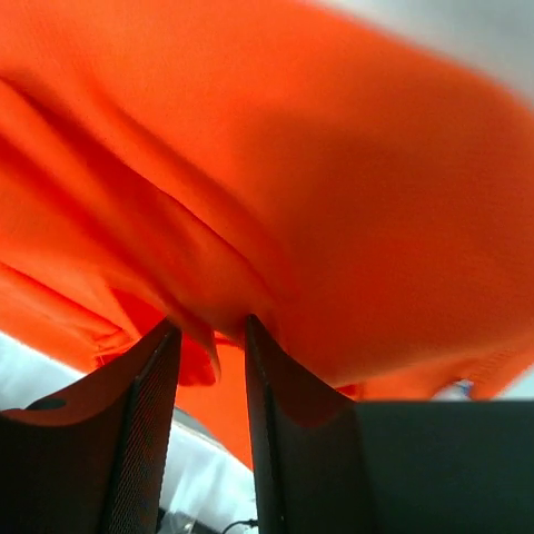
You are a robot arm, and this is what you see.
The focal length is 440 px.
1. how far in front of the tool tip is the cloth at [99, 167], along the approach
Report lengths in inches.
About 1.8 in.
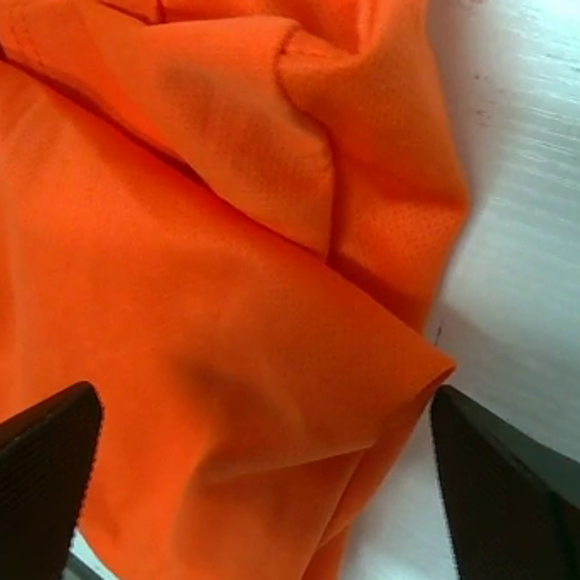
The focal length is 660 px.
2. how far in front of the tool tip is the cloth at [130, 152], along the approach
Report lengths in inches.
About 2.2 in.
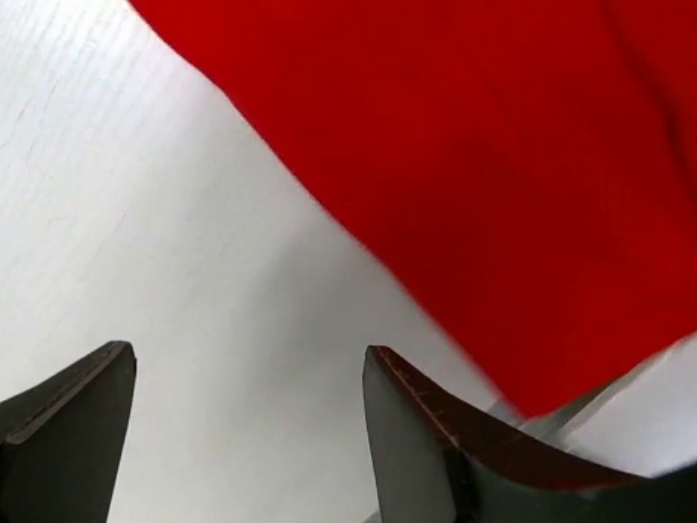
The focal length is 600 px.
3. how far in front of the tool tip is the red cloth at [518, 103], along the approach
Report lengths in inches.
About 3.9 in.
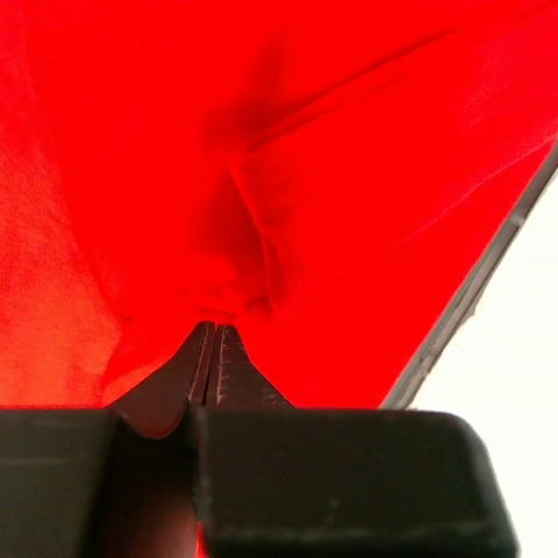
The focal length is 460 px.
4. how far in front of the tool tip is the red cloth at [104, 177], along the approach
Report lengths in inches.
About 1.5 in.
